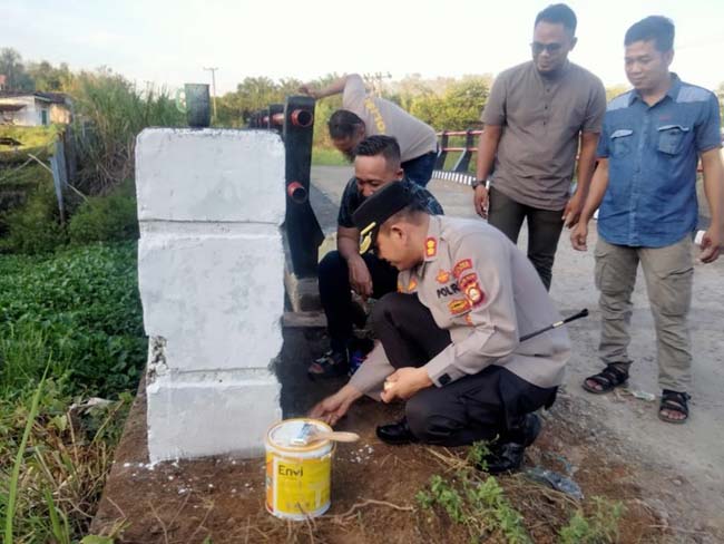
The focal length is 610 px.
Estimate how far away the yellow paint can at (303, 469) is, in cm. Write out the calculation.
Opposite edges: (299, 418), (299, 521)
Physical size: about 30.7 cm
Apparent size = 521 - 418 = 103 px
Depth = focal length * physical size / apparent size = 610 * 30.7 / 103 = 181.8 cm
